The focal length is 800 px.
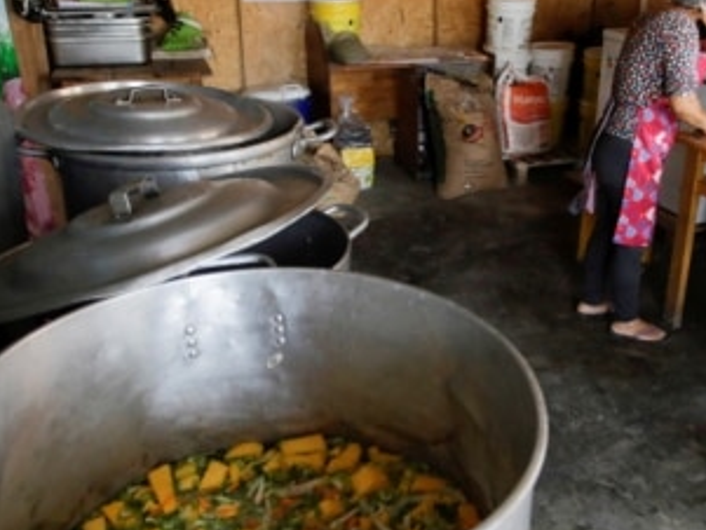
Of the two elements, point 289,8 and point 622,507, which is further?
point 289,8

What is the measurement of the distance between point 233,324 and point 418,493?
0.46 meters

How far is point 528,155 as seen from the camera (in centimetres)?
541

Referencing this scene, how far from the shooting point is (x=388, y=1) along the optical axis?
18.6 ft

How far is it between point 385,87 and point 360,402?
4.34m

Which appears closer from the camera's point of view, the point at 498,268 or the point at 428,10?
the point at 498,268

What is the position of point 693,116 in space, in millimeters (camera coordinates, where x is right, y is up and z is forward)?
(1312, 583, 2951)

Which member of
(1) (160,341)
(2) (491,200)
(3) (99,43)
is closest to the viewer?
(1) (160,341)

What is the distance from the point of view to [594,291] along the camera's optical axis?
3.51 m

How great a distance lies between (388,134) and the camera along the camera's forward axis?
5.84 metres

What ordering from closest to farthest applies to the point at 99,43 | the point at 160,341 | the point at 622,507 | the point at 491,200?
the point at 160,341
the point at 622,507
the point at 99,43
the point at 491,200

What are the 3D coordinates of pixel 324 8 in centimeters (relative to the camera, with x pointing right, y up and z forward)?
(-15, 164, 534)

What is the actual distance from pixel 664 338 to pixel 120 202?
8.44ft

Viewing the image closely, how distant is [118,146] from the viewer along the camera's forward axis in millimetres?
2015

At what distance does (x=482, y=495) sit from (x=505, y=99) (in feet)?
14.1

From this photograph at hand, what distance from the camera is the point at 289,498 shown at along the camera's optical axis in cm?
151

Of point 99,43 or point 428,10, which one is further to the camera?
point 428,10

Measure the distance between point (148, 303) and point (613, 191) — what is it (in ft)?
7.58

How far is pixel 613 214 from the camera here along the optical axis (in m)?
3.32

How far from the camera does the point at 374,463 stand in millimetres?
1566

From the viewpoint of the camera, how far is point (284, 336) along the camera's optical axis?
61.6 inches

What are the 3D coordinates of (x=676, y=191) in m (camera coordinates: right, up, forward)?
(1.72, 0.40, 4.08)

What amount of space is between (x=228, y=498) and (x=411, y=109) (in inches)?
165
